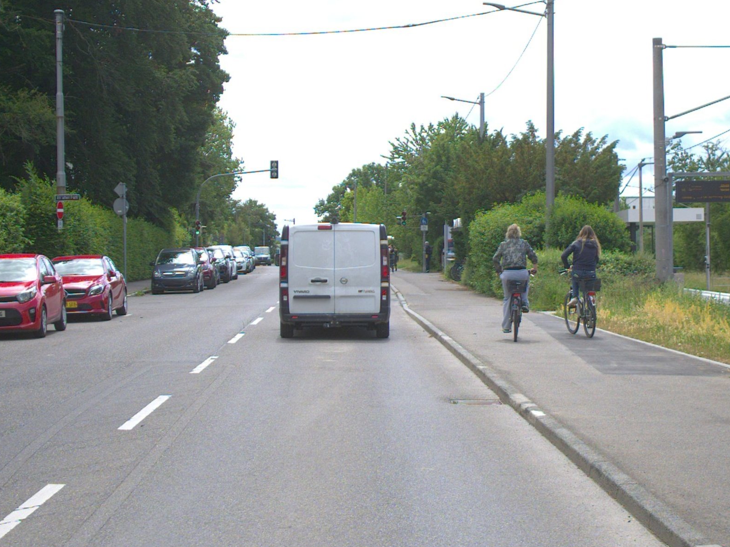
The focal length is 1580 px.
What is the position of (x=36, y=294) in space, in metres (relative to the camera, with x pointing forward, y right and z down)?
(27.59, -5.72, 0.37)

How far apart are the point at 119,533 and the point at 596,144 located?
50954 millimetres

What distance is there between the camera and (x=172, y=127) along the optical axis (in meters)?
71.3

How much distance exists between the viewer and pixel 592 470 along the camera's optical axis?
36.3ft

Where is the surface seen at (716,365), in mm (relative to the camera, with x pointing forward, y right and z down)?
(20126, 4466, 1163)

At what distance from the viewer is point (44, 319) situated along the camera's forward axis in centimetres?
2748

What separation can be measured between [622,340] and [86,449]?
15173 mm

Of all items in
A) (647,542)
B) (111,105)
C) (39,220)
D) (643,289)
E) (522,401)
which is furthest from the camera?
(111,105)

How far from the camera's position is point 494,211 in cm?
5688

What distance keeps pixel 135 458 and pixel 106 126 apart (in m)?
56.5

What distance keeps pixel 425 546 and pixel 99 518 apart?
81.0 inches

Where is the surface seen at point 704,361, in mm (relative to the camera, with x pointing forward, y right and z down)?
(21030, 4511, 1159)

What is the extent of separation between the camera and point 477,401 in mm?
16434

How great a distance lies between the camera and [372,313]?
2541 cm

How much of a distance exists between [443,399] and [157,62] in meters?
55.9

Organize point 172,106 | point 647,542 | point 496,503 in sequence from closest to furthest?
point 647,542, point 496,503, point 172,106

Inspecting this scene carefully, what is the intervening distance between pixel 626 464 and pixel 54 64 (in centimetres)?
5574

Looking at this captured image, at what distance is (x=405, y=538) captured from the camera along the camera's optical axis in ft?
28.5

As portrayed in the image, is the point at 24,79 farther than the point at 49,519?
Yes

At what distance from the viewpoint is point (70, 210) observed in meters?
50.8

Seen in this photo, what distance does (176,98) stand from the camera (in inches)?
2770

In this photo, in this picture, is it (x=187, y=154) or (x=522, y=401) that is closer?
(x=522, y=401)

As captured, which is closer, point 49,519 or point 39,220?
point 49,519
